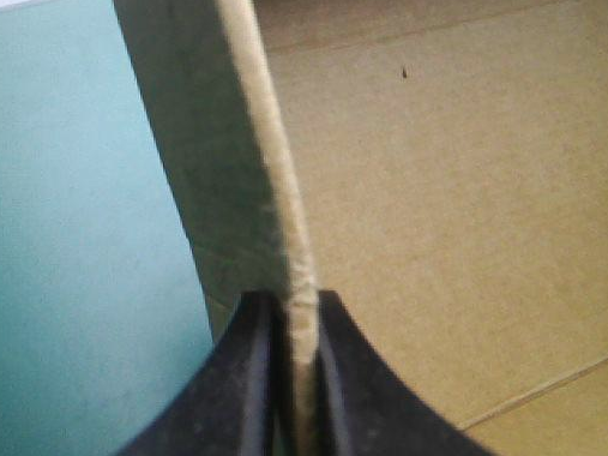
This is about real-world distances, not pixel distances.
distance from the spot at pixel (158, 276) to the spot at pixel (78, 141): 0.12 m
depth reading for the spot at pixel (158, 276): 0.38 m
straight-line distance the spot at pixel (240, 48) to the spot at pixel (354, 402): 0.05 m
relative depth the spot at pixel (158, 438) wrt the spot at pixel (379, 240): -0.13 m
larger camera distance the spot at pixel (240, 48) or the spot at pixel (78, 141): The spot at pixel (78, 141)
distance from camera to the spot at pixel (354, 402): 0.08 m
